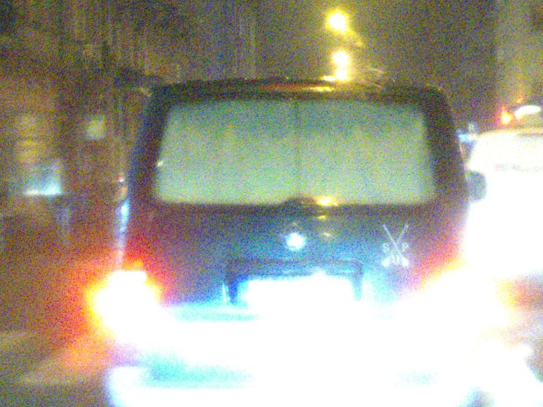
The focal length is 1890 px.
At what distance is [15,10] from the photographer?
43.4 meters

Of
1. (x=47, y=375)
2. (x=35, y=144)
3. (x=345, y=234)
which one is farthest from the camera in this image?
(x=35, y=144)

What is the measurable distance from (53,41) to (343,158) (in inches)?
1660

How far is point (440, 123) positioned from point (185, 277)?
1386 millimetres

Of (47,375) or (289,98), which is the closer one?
(289,98)

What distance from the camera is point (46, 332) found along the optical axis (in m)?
16.8

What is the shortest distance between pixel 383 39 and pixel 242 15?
68 cm

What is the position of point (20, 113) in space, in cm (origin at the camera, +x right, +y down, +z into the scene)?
(-586, -208, 4441)

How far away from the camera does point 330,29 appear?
28.4 ft

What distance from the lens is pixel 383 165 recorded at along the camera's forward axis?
8.83 m

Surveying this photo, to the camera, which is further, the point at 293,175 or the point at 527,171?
the point at 527,171

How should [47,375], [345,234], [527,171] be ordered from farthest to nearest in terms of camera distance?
[527,171] → [47,375] → [345,234]

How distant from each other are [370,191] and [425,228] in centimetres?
31

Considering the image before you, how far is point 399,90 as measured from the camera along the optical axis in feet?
29.0

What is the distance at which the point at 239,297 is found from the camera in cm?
873

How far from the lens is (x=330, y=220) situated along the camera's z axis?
343 inches

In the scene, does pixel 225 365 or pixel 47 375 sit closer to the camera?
pixel 225 365

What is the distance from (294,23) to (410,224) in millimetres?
1068

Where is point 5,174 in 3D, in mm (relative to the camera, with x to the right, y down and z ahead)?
(-6174, -670, 44136)

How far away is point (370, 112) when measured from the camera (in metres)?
8.85

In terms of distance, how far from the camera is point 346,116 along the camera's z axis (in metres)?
8.82

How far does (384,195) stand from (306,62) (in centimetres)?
71

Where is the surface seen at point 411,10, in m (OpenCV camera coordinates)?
(0.65, -0.89, 8.70)
